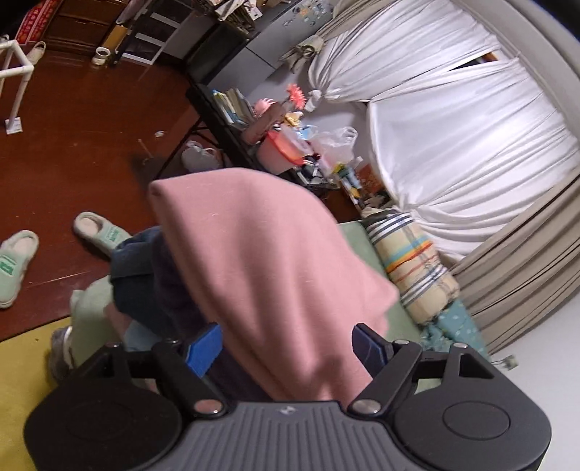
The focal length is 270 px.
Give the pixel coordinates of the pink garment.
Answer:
(268, 275)

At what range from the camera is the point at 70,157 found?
2.657ft

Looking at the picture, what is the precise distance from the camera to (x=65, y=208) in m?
0.723

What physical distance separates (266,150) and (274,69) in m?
1.919

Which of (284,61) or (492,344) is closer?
(492,344)

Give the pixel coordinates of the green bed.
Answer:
[357, 239]

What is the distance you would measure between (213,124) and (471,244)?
1783 mm

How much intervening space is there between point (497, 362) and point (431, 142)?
174.1 cm

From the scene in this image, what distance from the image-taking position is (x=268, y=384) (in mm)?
154

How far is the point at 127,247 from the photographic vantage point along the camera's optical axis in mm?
215

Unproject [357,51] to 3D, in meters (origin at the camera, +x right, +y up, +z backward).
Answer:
(0.591, 1.799, -1.703)

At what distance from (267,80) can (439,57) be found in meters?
1.586

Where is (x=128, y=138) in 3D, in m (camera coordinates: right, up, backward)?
(-0.828, 0.658, -1.125)

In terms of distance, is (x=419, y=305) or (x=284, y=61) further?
(x=284, y=61)

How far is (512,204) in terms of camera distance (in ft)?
4.666

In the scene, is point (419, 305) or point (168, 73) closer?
point (419, 305)

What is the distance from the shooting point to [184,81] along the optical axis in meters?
1.918

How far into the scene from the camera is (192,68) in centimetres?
190.7

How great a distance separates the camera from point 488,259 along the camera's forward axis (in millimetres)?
1535
